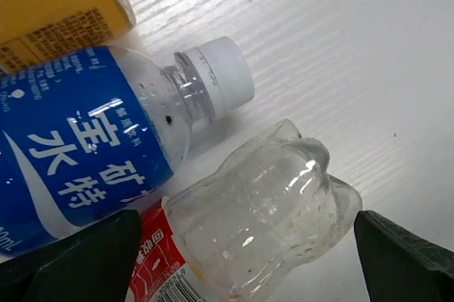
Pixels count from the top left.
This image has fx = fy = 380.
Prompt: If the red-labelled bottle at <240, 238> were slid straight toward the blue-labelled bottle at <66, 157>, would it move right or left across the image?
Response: left

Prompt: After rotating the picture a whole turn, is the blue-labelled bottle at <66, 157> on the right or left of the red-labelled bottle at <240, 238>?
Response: left

